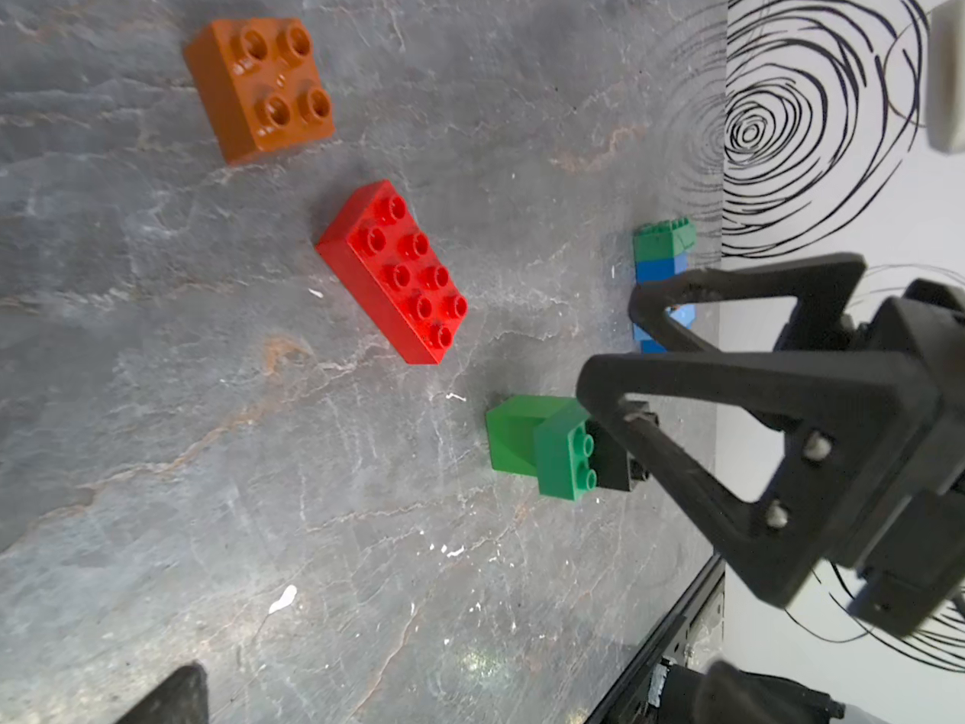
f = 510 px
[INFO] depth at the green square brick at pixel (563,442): 23.1 cm.
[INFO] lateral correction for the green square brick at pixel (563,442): Right.
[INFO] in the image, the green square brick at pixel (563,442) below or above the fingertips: Above.
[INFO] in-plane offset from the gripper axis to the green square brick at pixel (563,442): Right: 5.2 cm and down: 3.4 cm.
